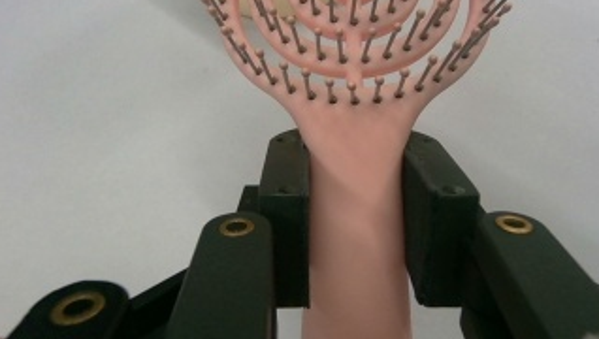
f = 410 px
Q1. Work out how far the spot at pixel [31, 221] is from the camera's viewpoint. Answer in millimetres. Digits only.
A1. 193

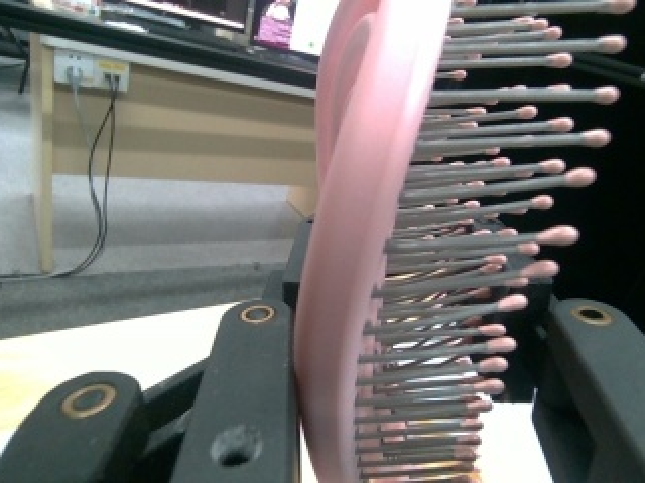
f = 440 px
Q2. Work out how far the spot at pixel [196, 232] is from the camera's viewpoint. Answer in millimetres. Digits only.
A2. 1902

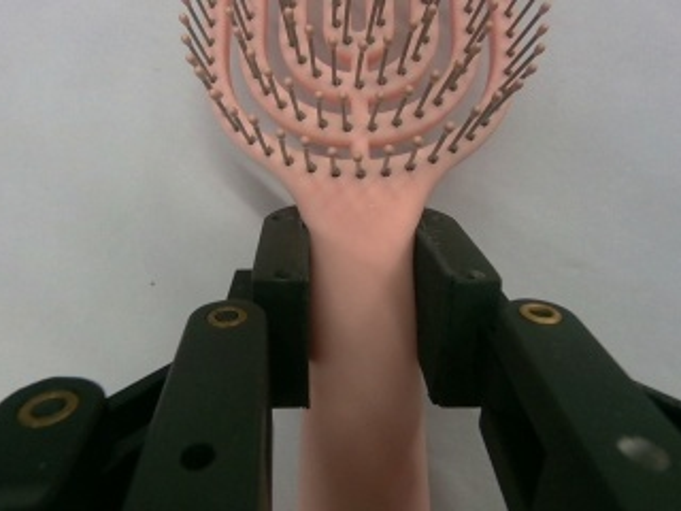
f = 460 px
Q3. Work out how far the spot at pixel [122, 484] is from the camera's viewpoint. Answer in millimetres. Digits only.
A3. 61

